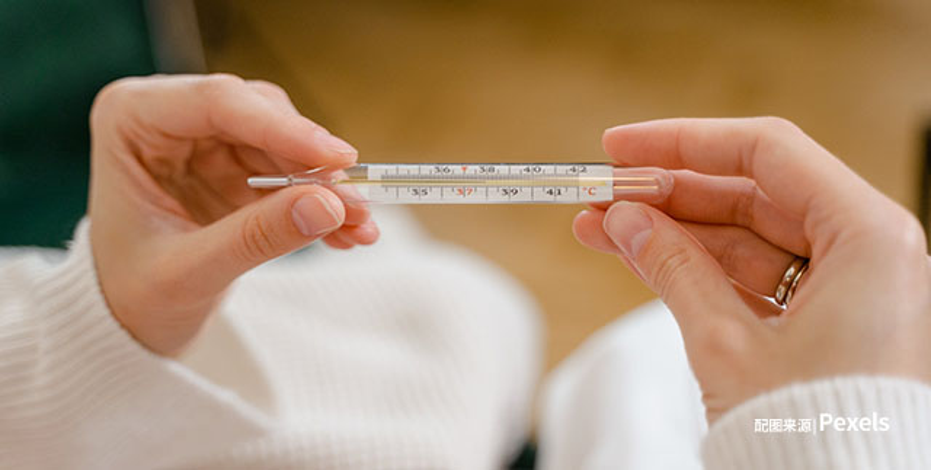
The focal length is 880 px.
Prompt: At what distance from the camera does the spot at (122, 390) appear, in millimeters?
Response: 240 millimeters or so.

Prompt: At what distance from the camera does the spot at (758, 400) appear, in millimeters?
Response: 181 millimeters or so.

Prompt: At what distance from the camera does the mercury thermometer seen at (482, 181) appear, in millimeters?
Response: 238 millimeters or so.

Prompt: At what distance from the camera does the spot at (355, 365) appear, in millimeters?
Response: 307 millimeters or so.

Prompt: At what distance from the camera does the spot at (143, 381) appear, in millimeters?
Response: 238 millimeters or so.

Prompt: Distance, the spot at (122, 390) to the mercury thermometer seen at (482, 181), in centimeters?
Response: Looks like 11.3 centimeters.

